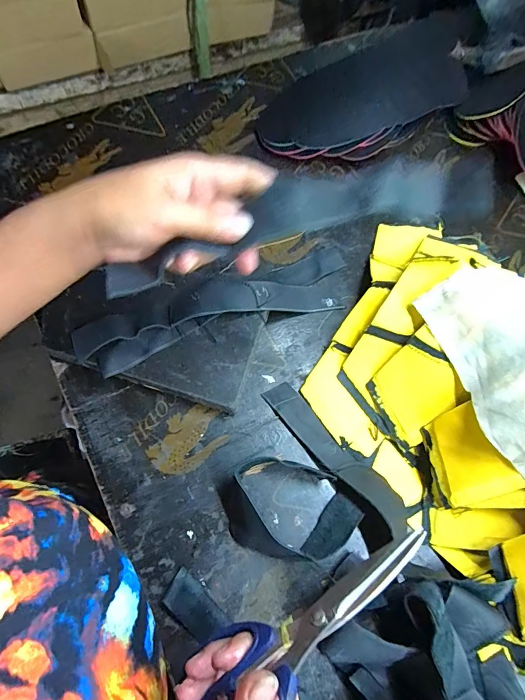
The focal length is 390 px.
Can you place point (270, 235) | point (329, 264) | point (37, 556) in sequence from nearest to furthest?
point (37, 556) < point (270, 235) < point (329, 264)

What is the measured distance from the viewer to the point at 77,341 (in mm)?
371

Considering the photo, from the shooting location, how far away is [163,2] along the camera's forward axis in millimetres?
857

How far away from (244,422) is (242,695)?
0.739 ft

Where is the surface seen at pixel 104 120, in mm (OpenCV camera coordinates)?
(-198, -277, 510)

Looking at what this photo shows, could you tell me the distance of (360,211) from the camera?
0.286 meters

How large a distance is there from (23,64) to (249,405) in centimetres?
89.8

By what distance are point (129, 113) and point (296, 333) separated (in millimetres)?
353

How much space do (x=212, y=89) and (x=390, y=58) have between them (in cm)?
23.9

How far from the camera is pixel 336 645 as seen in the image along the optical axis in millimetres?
273

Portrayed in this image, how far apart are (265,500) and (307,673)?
14.6 centimetres

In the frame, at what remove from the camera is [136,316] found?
1.275 ft

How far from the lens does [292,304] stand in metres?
0.432

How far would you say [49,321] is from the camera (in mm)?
376

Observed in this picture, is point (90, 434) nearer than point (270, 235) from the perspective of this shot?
No

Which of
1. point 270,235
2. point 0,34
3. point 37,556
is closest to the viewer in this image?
point 37,556

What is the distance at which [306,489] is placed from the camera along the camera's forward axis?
1.206ft

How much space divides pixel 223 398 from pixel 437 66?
0.558 metres

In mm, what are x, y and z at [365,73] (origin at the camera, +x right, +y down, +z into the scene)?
(130, -350, 562)

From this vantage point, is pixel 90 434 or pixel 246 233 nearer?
pixel 246 233

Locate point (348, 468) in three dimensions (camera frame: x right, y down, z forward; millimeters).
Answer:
(82, 117, 371)

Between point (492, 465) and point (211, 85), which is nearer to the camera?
point (492, 465)

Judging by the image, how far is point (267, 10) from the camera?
96.0 cm
